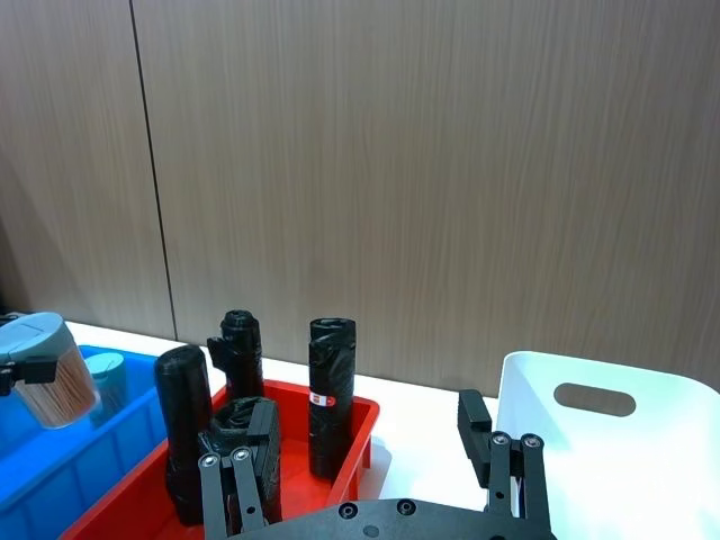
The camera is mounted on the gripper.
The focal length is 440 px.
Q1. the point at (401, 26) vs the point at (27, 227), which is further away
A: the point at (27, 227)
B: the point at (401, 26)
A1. A: the point at (27, 227)

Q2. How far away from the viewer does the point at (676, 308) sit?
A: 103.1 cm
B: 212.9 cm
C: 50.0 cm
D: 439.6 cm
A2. C: 50.0 cm

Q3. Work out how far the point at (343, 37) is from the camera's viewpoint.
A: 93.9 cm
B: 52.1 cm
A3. B: 52.1 cm

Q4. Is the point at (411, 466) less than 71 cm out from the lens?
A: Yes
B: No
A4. A: Yes

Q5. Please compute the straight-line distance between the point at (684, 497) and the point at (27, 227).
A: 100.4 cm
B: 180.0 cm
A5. A: 100.4 cm

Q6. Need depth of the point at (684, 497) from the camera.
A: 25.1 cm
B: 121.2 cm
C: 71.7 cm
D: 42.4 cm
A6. D: 42.4 cm

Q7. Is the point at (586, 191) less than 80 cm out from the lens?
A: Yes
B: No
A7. A: Yes

